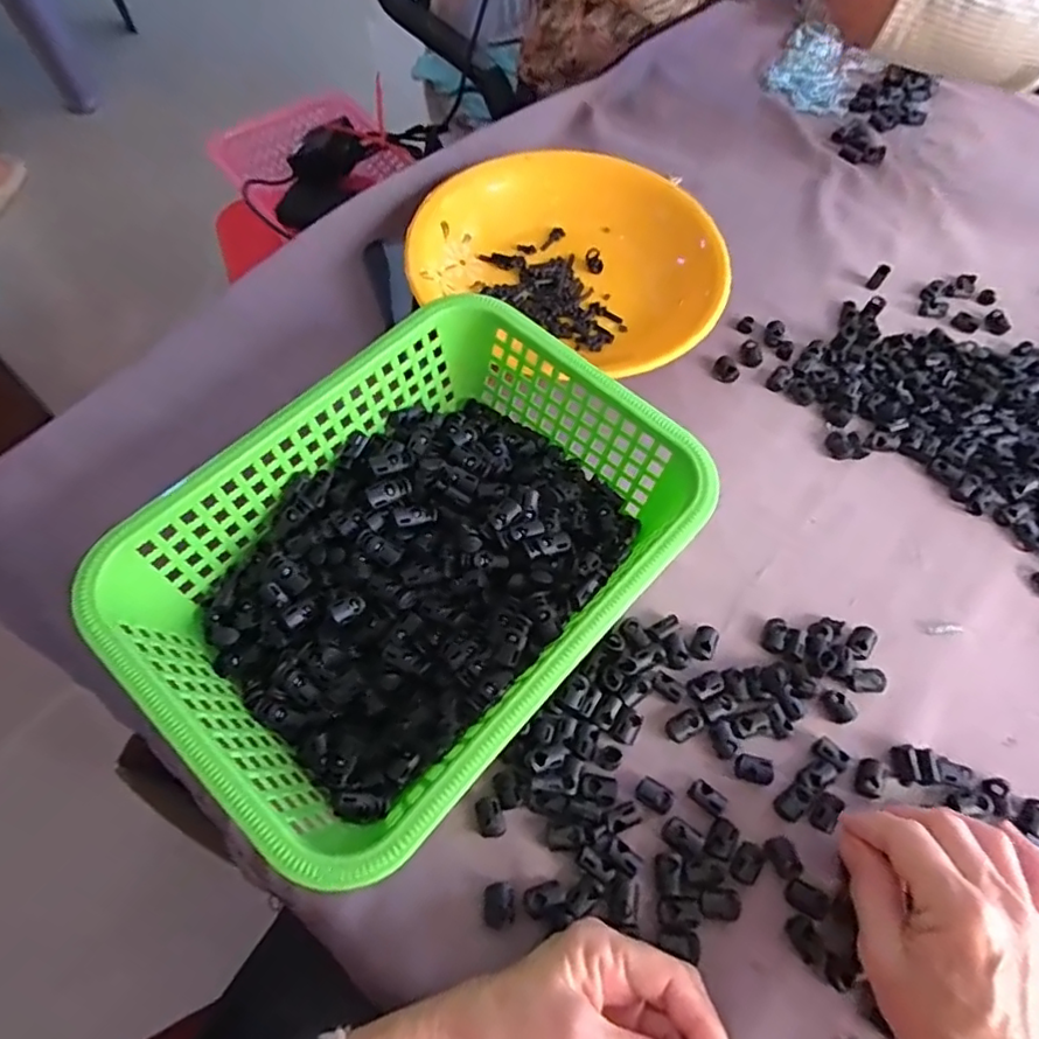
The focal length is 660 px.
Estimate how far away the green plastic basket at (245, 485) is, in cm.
38.3
